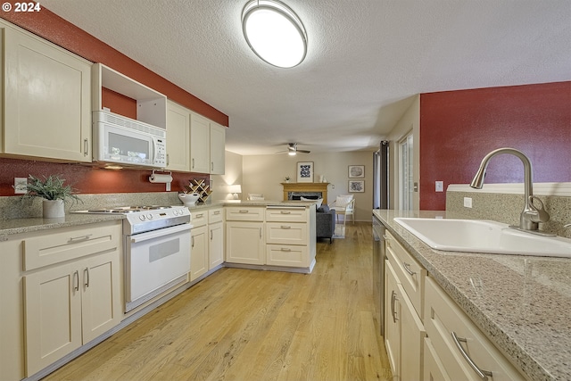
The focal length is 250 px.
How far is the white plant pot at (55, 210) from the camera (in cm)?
171.3
